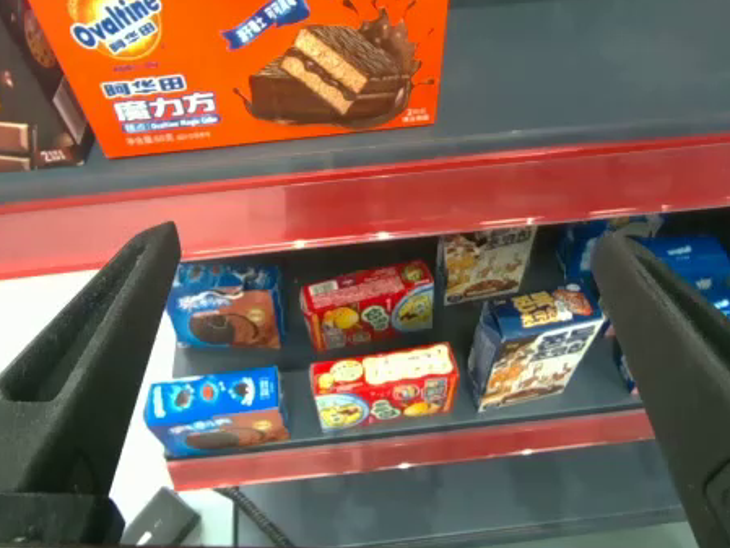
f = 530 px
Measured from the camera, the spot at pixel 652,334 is 10 cm away.
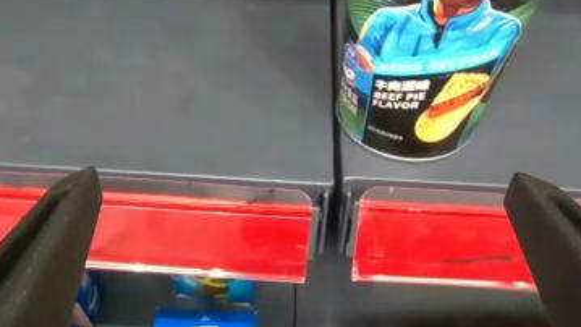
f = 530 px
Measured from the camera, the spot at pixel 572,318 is 10 cm away.
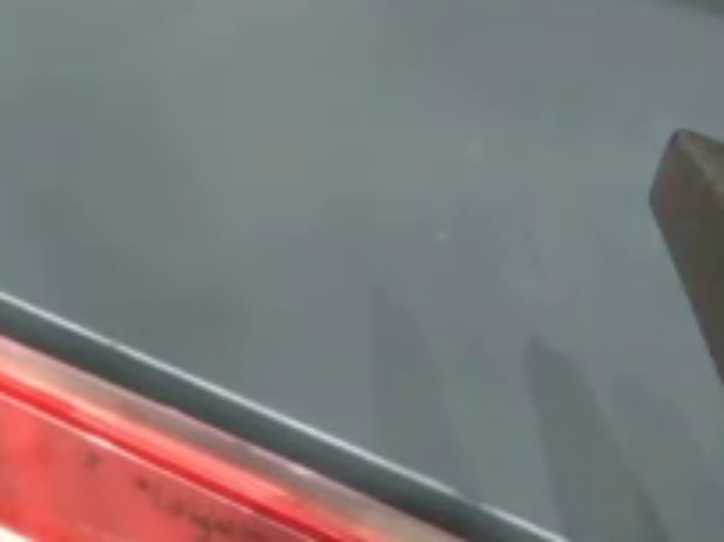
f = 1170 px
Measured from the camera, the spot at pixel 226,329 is 23 cm away.
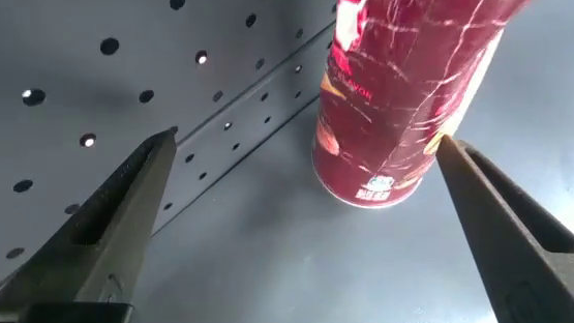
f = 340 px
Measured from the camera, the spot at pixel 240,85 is 16 cm away.
